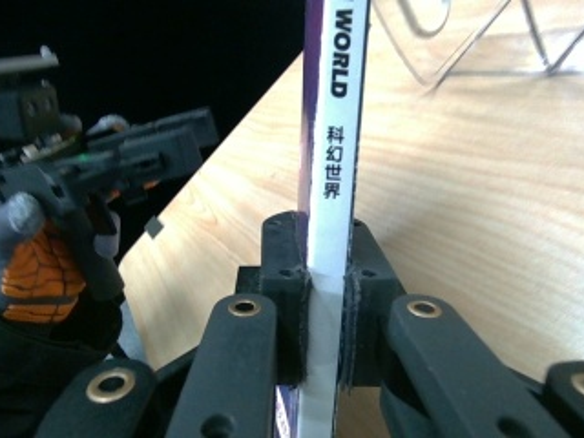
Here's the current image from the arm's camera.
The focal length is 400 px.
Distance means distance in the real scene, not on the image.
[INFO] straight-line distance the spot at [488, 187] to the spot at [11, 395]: 35.7 centimetres
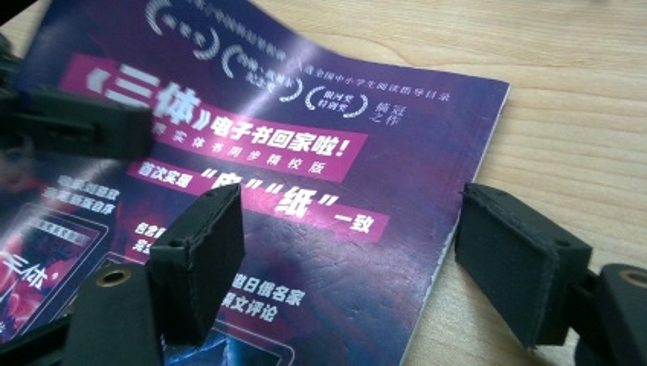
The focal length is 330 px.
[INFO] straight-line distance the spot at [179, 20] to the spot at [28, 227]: 10.9 centimetres
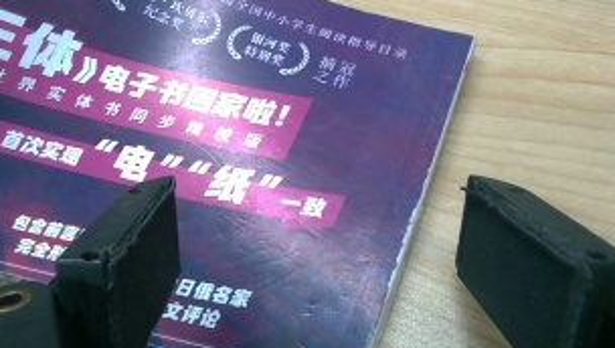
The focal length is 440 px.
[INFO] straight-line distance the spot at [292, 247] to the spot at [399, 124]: 4.9 centimetres
